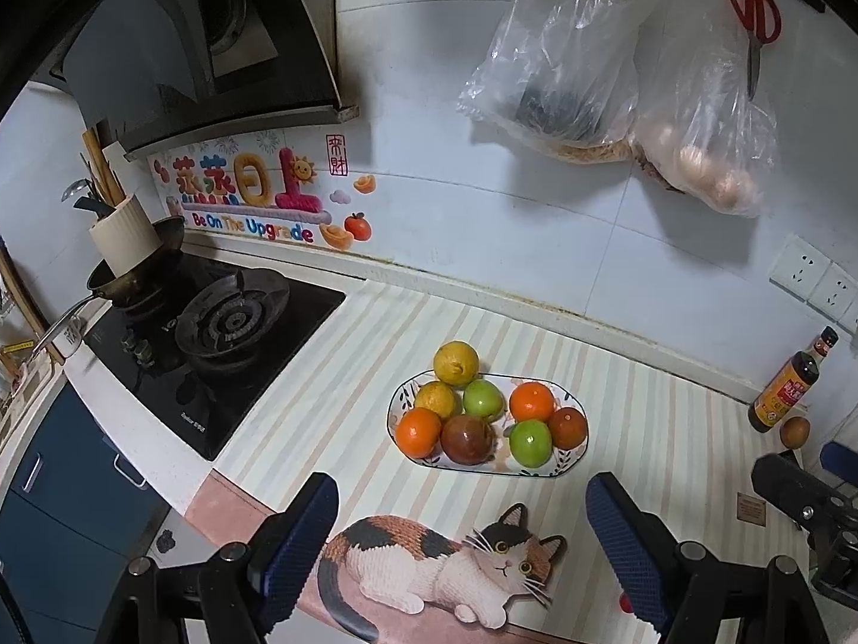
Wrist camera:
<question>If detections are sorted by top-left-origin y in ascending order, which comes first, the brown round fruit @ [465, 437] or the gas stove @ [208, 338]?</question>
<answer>The gas stove</answer>
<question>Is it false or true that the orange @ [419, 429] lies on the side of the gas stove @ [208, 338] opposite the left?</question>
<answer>True</answer>
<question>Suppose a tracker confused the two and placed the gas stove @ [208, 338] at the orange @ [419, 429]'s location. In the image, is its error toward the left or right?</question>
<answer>Right</answer>
